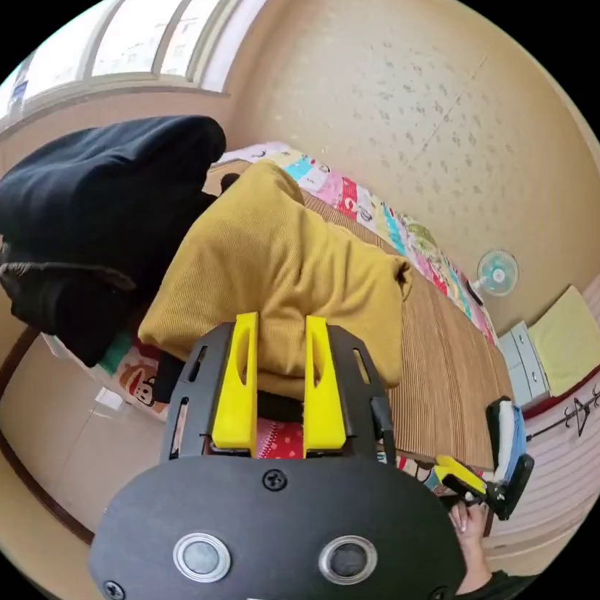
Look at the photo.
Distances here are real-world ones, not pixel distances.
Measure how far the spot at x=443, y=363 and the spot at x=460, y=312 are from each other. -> ~649 millimetres
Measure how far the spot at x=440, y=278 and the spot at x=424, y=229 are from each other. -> ~477 millimetres
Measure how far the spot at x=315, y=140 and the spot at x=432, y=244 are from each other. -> ~1186 millimetres
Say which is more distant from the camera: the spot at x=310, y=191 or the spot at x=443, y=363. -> The spot at x=310, y=191
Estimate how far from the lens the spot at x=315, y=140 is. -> ~1347 millimetres
